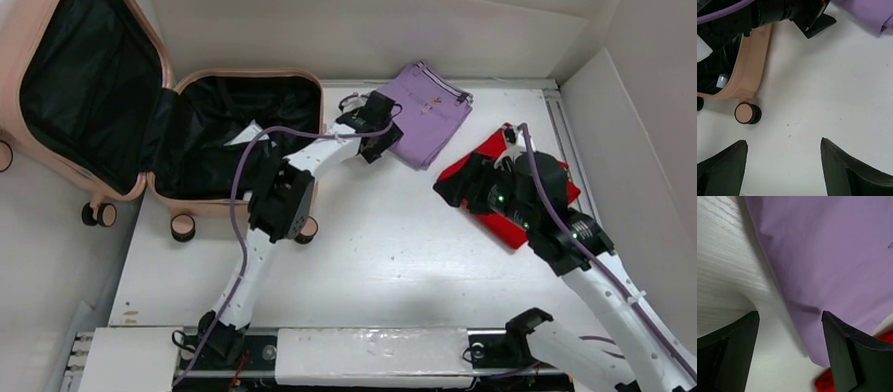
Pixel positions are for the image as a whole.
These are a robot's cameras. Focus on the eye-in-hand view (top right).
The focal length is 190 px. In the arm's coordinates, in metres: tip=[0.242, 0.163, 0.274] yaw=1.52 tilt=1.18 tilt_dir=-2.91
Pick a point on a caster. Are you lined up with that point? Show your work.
Caster: at (748, 113)
Spot straight below the gripper: (867, 152)
Error right in the image ≈ -0.256 m
Error up in the image ≈ 0.101 m
Image right, in the arm's axes = (cos(yaw), sin(yaw)) = (cos(1.52), sin(1.52)) = (0.051, 0.999)
Image up, in the arm's axes = (-sin(yaw), cos(yaw)) = (-0.999, 0.051)
Move = error right × image right + error up × image up = -0.256 × (0.051, 0.999) + 0.101 × (-0.999, 0.051) = (-0.114, -0.251) m
Target = tip + move = (0.242, 0.163) + (-0.114, -0.251) = (0.128, -0.088) m
Length of the move = √((-0.114)² + (-0.251)²) = 0.276 m
Lined up (within 0.02 m)? 0.276 ≥ 0.02, so no
